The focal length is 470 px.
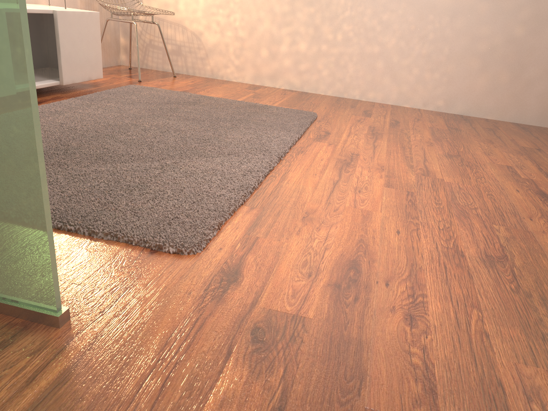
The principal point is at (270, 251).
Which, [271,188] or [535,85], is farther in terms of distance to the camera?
[535,85]

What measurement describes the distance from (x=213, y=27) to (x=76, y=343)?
11.6ft

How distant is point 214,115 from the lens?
8.48ft

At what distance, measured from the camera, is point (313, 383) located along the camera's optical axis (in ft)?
2.72

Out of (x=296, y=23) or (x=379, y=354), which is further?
(x=296, y=23)

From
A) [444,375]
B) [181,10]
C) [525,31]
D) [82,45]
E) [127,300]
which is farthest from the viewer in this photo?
[181,10]

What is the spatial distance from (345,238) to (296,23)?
283 cm

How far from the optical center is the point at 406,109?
357 centimetres

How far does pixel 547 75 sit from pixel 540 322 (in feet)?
9.96

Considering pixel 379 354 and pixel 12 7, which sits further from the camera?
pixel 379 354

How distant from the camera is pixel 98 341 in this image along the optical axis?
0.87 metres

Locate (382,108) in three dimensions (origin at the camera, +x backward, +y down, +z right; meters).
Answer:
(-3.50, -1.06, 0.83)

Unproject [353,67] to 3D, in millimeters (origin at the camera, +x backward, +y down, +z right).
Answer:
(-3672, -1432, 646)

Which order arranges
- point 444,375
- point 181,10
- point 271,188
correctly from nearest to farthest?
1. point 444,375
2. point 271,188
3. point 181,10

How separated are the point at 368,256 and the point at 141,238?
609mm

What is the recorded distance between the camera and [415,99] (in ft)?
12.0

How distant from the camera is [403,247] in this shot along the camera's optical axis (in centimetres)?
137

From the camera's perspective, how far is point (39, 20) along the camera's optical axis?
9.76 ft

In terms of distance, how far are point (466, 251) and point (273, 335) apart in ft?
2.45

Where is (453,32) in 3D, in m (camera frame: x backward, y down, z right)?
(-3.42, -1.58, 1.32)

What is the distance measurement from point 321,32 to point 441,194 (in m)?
2.31

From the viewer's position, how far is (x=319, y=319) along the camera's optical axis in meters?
1.01

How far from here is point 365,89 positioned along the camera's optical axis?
3720mm
